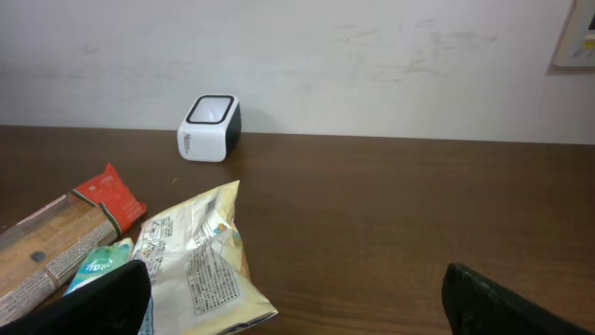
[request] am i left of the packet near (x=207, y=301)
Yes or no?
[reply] no
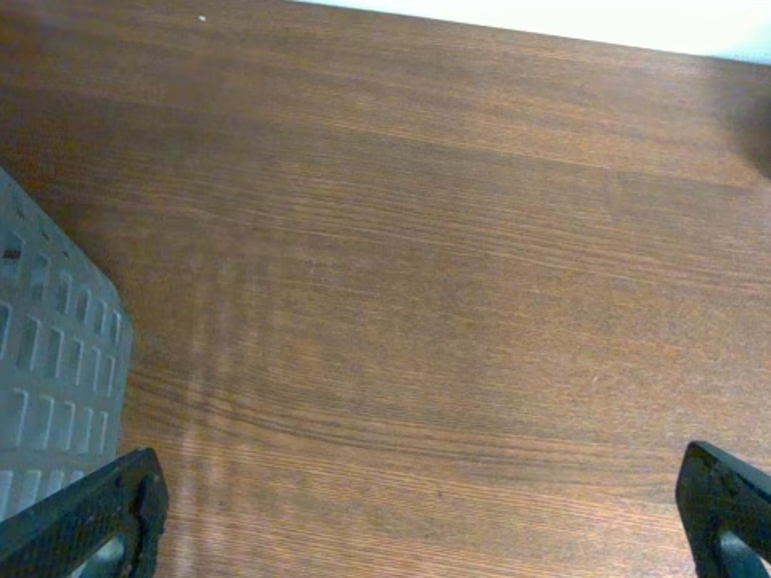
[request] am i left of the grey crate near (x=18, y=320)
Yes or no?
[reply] no
